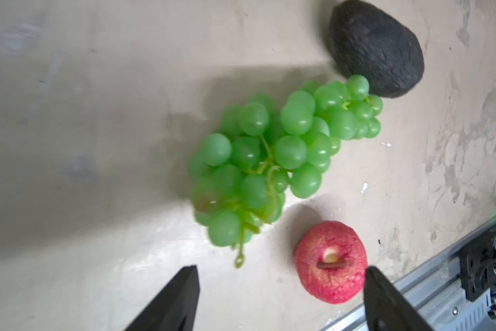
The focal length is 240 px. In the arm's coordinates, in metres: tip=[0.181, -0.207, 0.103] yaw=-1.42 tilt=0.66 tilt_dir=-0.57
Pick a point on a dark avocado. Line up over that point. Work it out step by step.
Dark avocado: at (375, 49)
Going straight down, the gripper lands at: (241, 243)
Offset right in the image ≈ 0.105 m
Offset up in the image ≈ 0.117 m
Image right, in the arm's axes = (cos(yaw), sin(yaw)) = (cos(-1.42), sin(-1.42)) = (0.150, -0.989)
Image up, in the arm's axes = (-sin(yaw), cos(yaw)) = (0.989, 0.150)
Move = offset right × image right + offset up × image up = 0.105 × (0.150, -0.989) + 0.117 × (0.989, 0.150) = (0.131, -0.086) m
Goal = tip + move = (0.181, -0.207) + (0.131, -0.086) = (0.312, -0.293) m
Length of the move = √(0.131² + (-0.086)²) = 0.157 m
Lined up before moving (within 0.02 m)? 0.157 ≥ 0.02, so no
